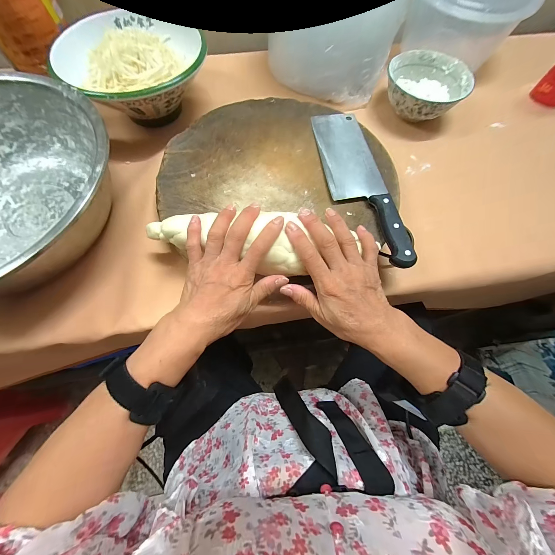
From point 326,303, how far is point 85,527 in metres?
0.255

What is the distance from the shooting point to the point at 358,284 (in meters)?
0.255

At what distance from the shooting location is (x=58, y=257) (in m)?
0.293

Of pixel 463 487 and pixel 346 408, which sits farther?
pixel 346 408

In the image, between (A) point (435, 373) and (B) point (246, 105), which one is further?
(B) point (246, 105)

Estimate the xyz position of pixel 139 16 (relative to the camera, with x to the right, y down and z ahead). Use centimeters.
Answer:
(-24.5, -46.5, 43.4)

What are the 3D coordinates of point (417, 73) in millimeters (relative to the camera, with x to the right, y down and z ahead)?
(281, -410, 489)

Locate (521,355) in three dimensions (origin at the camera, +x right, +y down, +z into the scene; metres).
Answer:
(0.771, 0.247, 0.768)

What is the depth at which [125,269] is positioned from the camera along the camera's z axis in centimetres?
33.9

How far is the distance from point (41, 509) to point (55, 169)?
0.470 m

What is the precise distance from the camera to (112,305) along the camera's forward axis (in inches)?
12.68

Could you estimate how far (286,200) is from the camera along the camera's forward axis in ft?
1.162

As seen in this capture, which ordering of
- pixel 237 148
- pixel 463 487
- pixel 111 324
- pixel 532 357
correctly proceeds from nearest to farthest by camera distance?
pixel 463 487 < pixel 111 324 < pixel 237 148 < pixel 532 357

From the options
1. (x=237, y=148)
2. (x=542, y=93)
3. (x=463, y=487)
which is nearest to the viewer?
(x=463, y=487)

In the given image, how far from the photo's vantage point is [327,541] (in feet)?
0.548

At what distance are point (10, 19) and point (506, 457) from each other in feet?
2.758

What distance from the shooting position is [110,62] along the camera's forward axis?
367mm

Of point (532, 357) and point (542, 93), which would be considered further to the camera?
point (532, 357)

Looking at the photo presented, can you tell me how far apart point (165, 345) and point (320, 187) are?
11.57 inches

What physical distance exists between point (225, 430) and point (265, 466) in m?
0.092

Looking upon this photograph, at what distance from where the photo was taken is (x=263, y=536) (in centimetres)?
16.9

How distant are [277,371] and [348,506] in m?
0.817

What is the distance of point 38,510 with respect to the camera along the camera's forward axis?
0.176 meters
